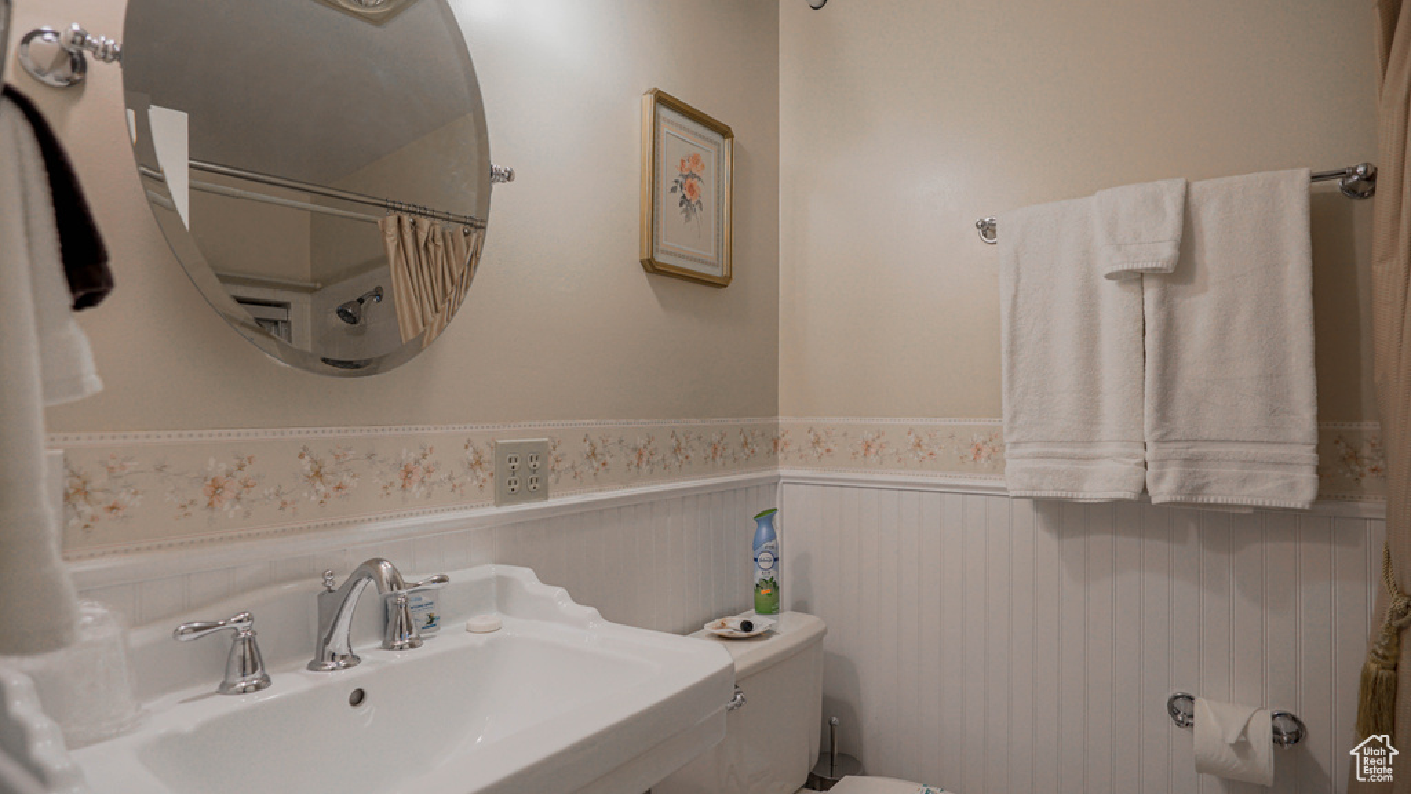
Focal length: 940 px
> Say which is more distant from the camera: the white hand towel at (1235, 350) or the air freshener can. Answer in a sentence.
The farther one is the air freshener can.
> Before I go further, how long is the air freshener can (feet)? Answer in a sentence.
It's 0.6 feet long.
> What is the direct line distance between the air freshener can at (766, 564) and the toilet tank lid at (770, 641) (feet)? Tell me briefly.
Straight line: 0.6 feet.
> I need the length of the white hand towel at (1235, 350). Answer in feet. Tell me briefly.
Around 1.7 feet long.
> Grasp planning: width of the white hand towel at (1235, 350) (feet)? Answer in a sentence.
I'd say 0.8 feet.
